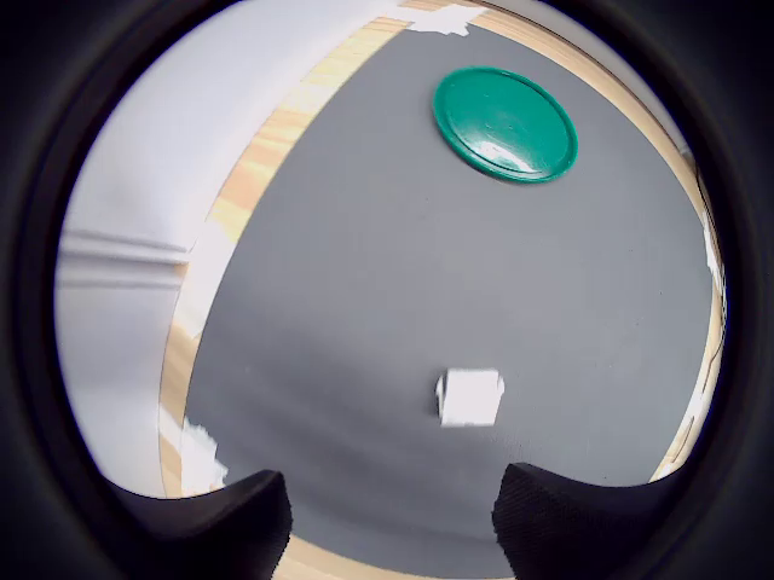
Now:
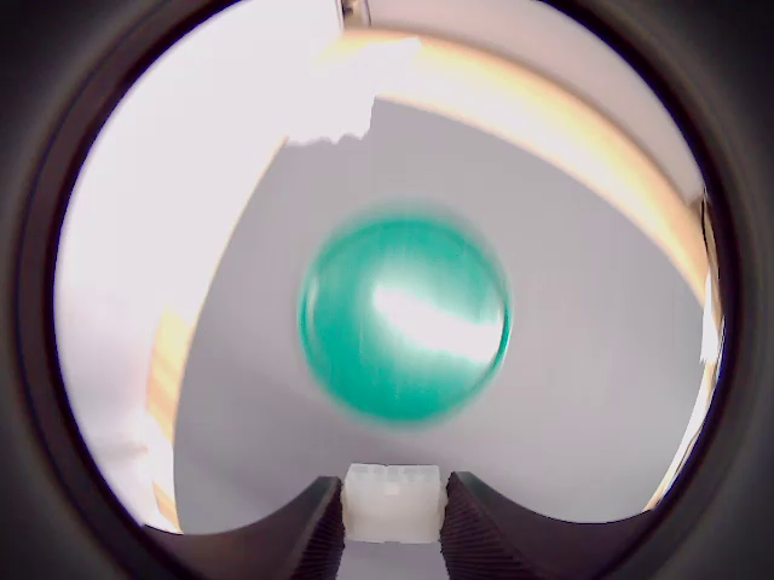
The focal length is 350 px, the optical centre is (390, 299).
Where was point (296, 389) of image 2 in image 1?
[422, 159]
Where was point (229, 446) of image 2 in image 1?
[329, 225]
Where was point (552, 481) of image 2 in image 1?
[624, 289]
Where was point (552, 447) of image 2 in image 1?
[618, 250]
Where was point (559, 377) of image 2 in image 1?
[611, 193]
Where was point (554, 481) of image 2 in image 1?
[626, 290]
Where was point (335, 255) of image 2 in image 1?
[455, 81]
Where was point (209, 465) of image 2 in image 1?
[290, 261]
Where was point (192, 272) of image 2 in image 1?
[315, 89]
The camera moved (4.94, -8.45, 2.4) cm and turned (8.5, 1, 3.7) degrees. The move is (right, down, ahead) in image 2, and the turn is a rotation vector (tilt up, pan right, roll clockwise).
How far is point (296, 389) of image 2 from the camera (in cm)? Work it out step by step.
Match in image 1: (422, 159)
Lens distortion: too large to triangulate
Depth by eye ≈ 13.9 cm
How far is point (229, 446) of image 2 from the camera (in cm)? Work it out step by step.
Match in image 1: (329, 225)
Lens distortion: too large to triangulate
Depth by eye ≈ 13.7 cm
